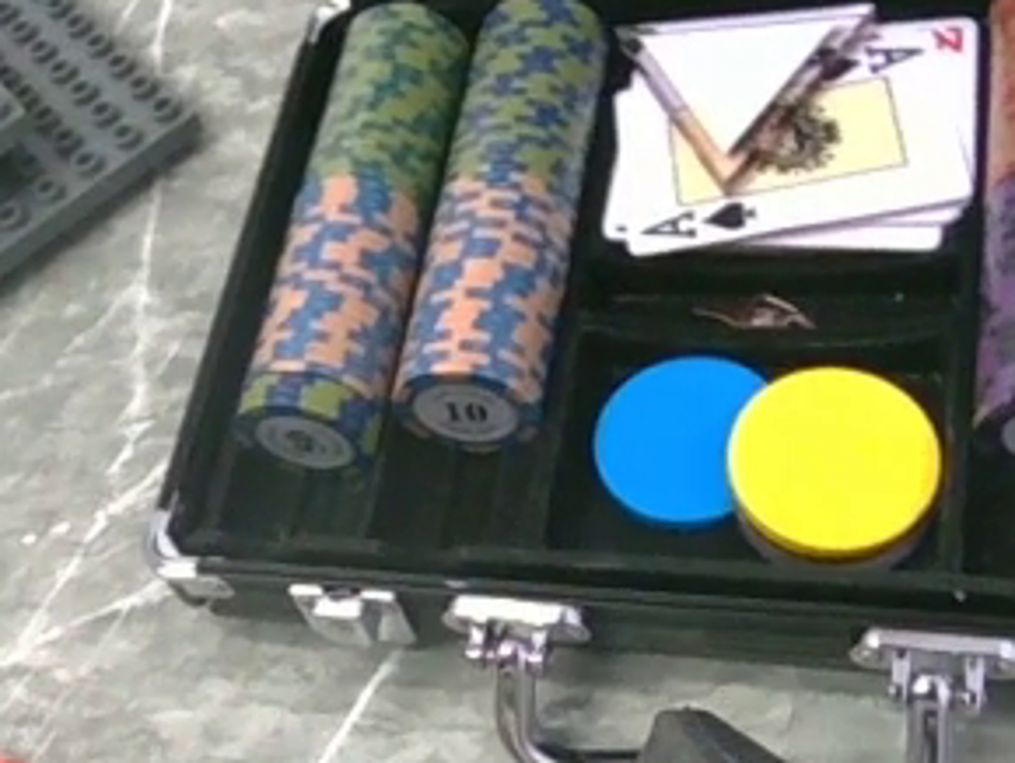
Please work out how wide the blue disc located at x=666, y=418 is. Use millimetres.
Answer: Approximately 34 mm
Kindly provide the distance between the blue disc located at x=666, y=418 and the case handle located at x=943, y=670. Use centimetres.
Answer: Approximately 10.5 cm
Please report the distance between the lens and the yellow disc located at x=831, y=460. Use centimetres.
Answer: Approximately 37.2 cm
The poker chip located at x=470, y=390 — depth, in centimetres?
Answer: Approximately 39.5 cm
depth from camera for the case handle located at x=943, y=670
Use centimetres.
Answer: Approximately 32.7 cm
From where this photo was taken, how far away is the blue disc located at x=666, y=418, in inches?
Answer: Approximately 15.8 in
